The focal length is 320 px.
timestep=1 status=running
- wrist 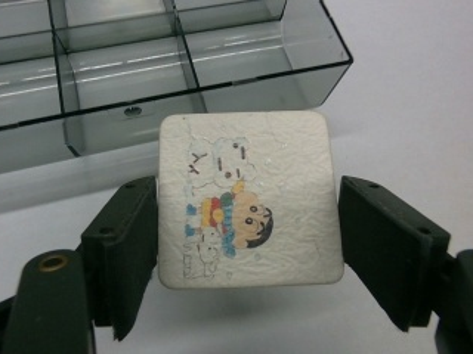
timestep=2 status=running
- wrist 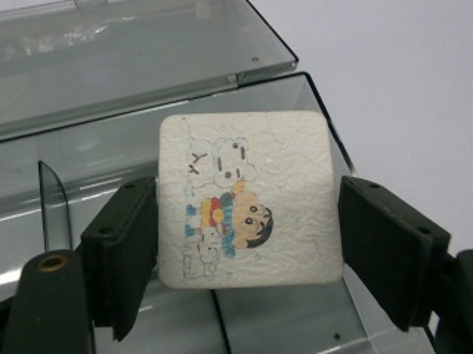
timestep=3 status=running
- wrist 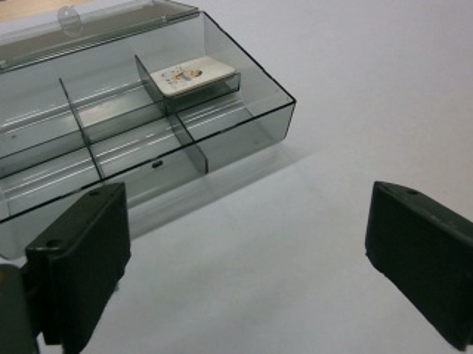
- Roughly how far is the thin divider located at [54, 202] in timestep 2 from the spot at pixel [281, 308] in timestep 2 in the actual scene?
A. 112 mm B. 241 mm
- A
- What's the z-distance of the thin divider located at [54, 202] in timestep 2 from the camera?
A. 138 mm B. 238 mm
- A
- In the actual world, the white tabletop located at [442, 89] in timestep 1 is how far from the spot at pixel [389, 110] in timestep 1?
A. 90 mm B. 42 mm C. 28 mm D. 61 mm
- B
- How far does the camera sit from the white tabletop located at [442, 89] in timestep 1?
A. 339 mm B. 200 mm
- B
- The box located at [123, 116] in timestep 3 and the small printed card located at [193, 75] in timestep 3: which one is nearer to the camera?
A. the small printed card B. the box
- B
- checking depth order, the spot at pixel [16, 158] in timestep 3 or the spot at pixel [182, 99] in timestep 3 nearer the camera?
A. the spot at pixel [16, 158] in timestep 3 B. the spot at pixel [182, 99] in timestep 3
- A
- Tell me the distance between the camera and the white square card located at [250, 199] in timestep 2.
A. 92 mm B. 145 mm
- A
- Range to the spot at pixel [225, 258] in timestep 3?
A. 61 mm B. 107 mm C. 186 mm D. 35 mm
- C
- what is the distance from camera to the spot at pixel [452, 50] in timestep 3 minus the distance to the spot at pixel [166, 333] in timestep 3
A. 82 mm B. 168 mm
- B
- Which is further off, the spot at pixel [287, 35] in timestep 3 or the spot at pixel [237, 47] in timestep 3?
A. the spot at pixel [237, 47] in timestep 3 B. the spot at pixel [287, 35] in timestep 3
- B
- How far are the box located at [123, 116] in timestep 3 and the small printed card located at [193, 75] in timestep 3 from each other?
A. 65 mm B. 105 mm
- A
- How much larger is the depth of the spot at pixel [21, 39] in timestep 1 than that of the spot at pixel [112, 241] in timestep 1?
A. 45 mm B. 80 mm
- B
